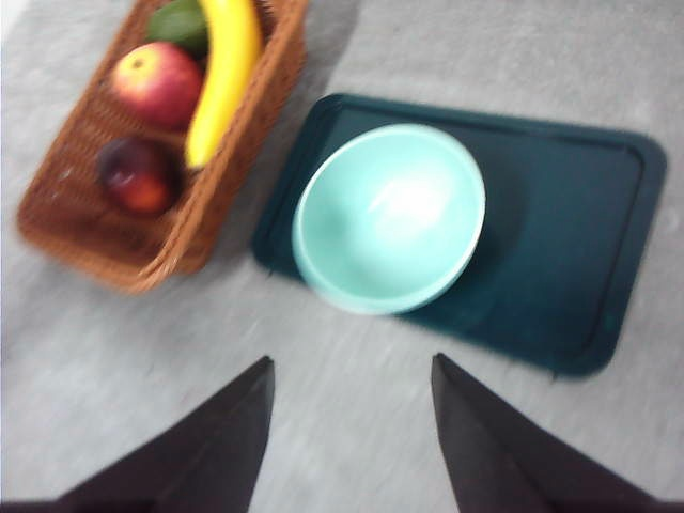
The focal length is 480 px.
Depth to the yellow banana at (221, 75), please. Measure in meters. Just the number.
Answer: 0.391
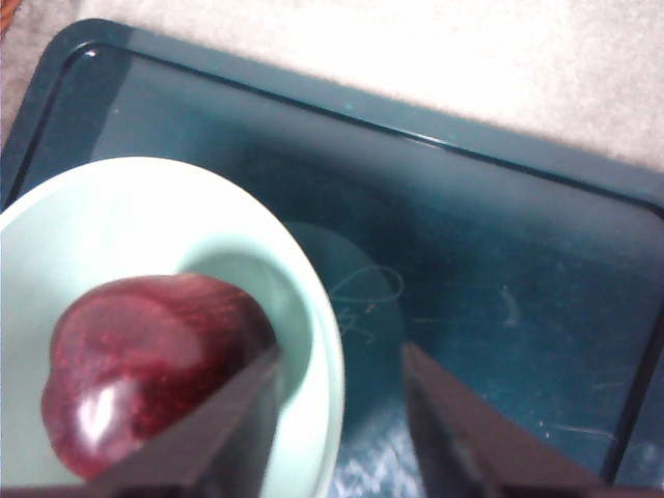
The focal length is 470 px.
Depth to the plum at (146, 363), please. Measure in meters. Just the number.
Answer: 0.115
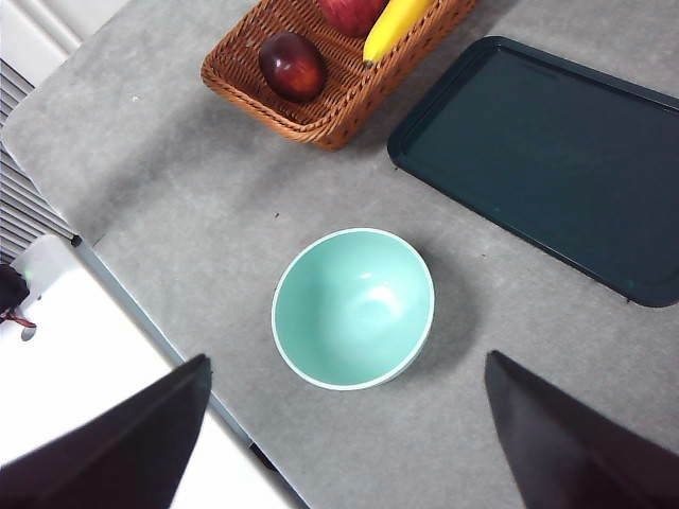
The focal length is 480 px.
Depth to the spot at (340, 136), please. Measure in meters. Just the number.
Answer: 0.451
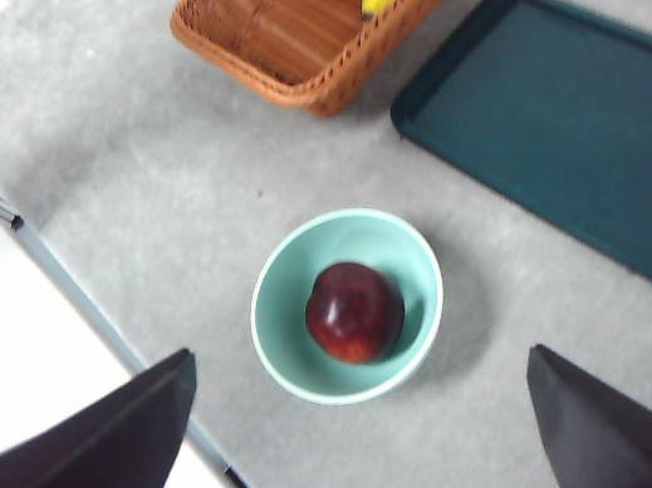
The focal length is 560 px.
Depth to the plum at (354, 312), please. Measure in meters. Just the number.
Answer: 0.336
